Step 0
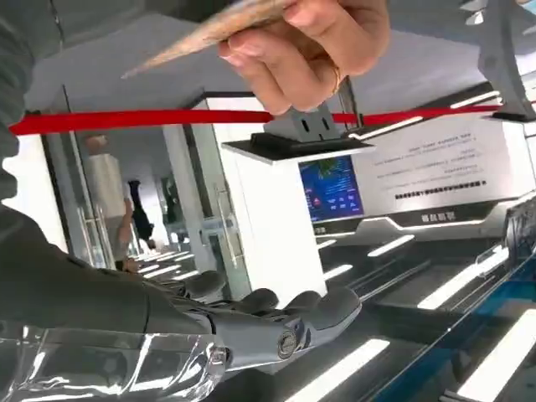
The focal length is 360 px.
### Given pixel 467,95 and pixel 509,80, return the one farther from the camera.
Pixel 467,95.

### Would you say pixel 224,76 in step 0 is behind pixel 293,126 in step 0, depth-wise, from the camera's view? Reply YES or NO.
YES.

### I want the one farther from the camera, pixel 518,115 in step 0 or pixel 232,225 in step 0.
Pixel 232,225 in step 0.

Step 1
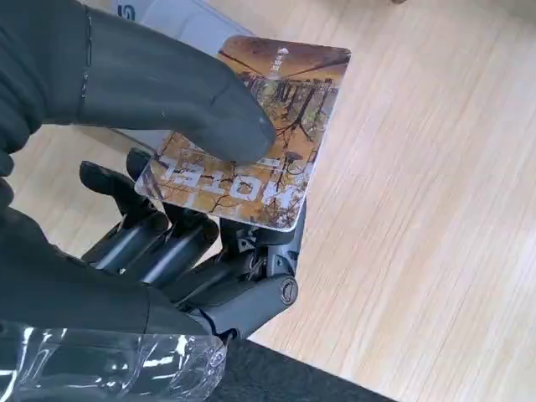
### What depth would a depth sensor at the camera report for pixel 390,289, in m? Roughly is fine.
0.3 meters.

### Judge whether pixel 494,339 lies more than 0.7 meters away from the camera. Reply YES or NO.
NO.

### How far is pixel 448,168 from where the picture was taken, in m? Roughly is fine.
0.3 meters.

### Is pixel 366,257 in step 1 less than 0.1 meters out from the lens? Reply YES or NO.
NO.

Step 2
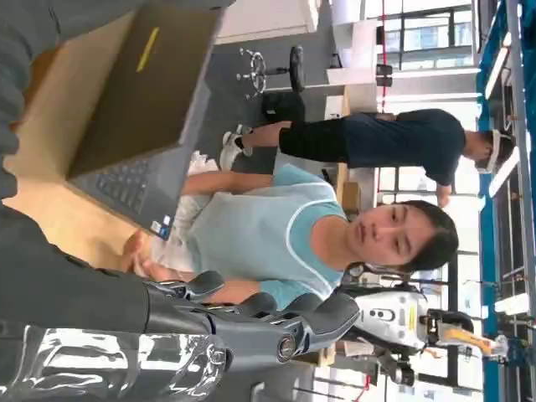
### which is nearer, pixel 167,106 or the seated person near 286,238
Pixel 167,106.

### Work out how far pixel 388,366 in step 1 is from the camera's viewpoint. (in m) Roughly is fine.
0.3 meters.

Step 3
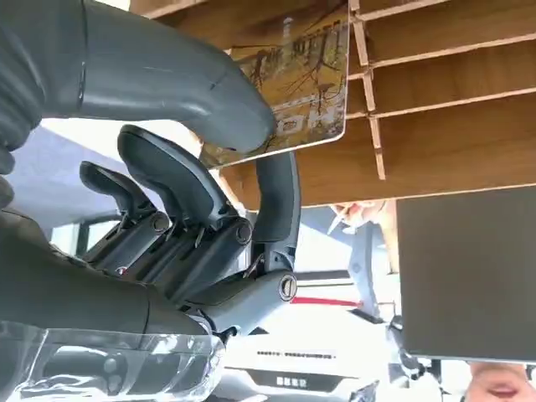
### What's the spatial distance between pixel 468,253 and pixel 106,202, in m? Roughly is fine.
3.2 meters.

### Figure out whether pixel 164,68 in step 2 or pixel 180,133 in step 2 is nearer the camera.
Pixel 180,133 in step 2.

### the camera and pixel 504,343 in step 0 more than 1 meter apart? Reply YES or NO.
YES.

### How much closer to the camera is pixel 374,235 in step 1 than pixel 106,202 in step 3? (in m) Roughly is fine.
2.8 meters.

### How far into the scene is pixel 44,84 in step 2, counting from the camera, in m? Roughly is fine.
0.4 meters.

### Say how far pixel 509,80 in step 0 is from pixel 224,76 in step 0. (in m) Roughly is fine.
2.2 meters.

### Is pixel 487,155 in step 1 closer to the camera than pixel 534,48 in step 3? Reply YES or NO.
NO.

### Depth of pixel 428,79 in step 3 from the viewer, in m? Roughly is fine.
0.2 meters.

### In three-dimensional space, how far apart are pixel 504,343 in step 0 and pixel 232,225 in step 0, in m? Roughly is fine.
2.3 meters.

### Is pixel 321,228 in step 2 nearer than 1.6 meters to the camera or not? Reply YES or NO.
YES.

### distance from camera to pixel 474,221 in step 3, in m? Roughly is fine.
0.3 meters.

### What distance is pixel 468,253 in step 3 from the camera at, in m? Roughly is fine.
0.3 meters.

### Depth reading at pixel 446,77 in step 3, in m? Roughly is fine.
0.2 meters.

